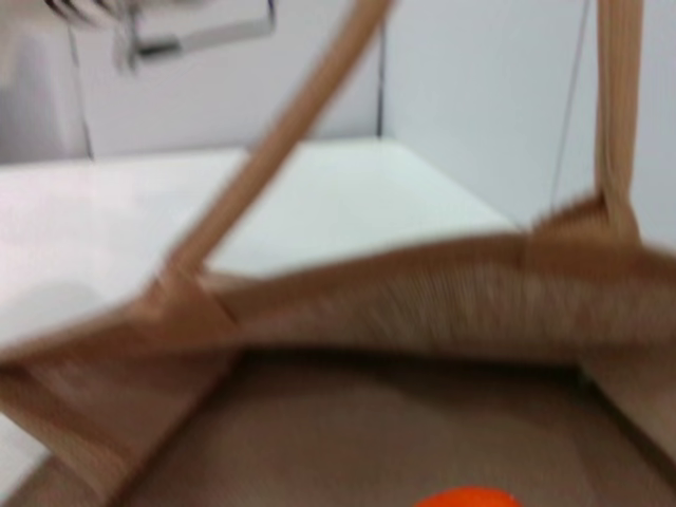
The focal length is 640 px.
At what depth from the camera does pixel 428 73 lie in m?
0.797

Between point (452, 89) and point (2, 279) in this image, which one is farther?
point (452, 89)

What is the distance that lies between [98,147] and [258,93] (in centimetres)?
22.6

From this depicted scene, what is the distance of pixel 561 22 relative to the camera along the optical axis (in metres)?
0.552

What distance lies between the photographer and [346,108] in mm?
926

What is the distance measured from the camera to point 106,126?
0.855 metres

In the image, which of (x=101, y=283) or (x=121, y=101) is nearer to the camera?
(x=101, y=283)

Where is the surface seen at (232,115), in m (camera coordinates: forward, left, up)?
(0.901, 0.158, 0.196)

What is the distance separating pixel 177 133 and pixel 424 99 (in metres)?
0.340

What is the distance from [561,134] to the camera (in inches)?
22.35

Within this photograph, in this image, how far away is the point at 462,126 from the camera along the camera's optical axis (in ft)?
2.420

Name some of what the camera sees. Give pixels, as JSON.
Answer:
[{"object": "orange", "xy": [470, 496]}]

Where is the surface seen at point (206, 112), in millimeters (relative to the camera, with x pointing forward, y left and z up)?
(887, 192, 197)

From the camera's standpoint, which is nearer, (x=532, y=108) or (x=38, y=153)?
(x=532, y=108)

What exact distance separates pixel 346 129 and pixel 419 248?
66.6cm

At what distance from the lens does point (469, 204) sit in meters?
0.706

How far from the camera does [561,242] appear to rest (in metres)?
0.295

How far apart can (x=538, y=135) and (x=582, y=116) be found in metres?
0.065
